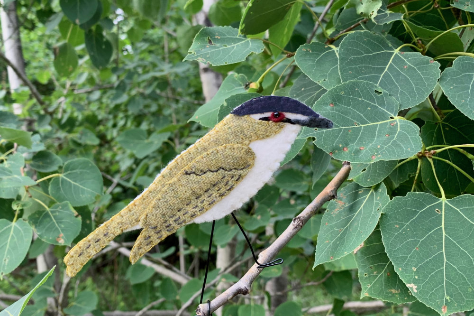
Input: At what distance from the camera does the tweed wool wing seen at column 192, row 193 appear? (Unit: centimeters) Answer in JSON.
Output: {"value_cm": 25.3}
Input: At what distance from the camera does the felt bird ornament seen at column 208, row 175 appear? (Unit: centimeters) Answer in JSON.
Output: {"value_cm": 25.4}
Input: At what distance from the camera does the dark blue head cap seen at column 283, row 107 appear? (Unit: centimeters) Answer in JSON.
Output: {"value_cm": 25.6}
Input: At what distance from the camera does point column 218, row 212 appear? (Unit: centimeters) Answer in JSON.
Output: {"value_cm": 26.5}
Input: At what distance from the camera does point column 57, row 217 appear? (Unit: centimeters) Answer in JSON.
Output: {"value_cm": 36.8}
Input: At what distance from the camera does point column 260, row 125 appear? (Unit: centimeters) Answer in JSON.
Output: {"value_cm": 26.3}
